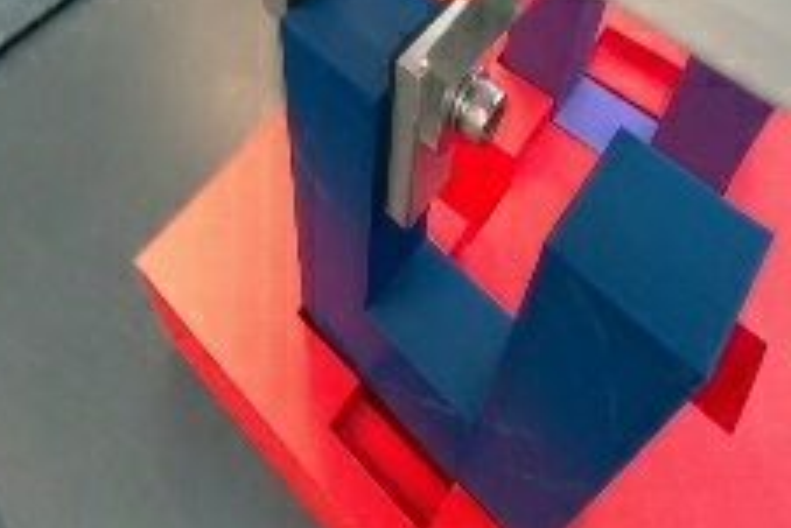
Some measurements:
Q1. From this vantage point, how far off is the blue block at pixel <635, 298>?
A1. It's 9.4 centimeters away.

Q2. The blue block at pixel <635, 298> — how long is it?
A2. Approximately 9.4 centimeters.

